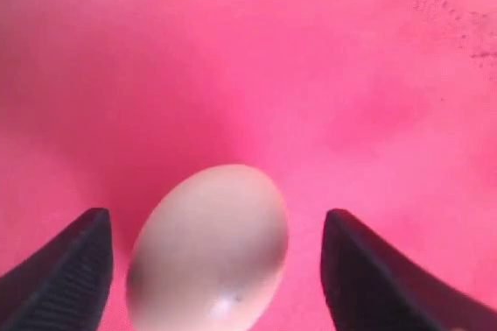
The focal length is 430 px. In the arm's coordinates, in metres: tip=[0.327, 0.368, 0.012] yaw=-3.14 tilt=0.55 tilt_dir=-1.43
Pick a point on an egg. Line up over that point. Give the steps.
Egg: at (208, 257)
Where the gripper would land: (221, 240)
Error right in the image ≈ -0.003 m
Error up in the image ≈ -0.003 m
Image right, in the arm's axes = (cos(yaw), sin(yaw)) = (cos(-3.14), sin(-3.14)) = (-1.000, -0.002)
Image up, in the arm's axes = (-sin(yaw), cos(yaw)) = (0.002, -1.000)
Move = error right × image right + error up × image up = -0.003 × (-1.000, -0.002) + (-0.003) × (0.002, -1.000) = (0.003, 0.003) m
Goal = tip + move = (0.327, 0.368) + (0.003, 0.003) = (0.330, 0.371) m
Distance to move = √(0.003² + 0.003²) = 0.004 m
Already lined up (within 0.02 m)? 0.004 < 0.02, so yes
